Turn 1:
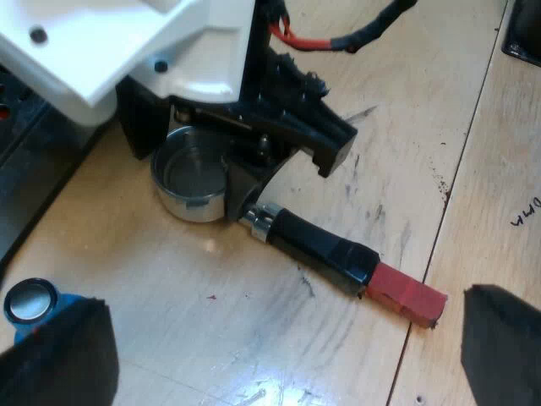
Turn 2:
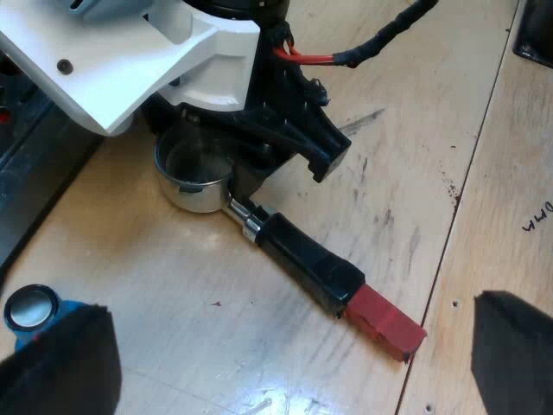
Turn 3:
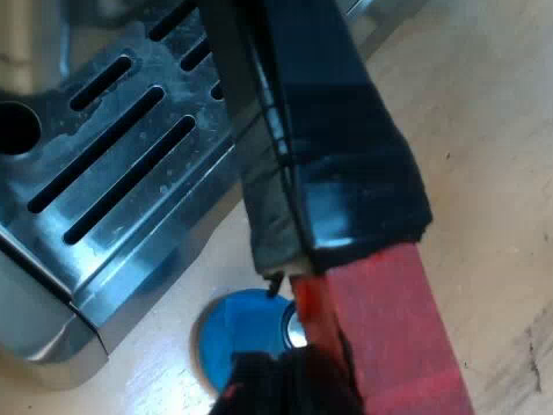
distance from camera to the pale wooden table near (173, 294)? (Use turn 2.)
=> I'd say 32.6 cm.
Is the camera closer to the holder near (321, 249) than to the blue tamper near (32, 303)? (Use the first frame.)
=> Nope.
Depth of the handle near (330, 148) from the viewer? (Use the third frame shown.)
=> Estimated at 11.5 cm.
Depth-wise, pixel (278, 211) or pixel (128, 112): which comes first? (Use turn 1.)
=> Pixel (128, 112), I think.
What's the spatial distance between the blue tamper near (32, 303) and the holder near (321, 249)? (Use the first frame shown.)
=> Best guess: 16.4 cm.
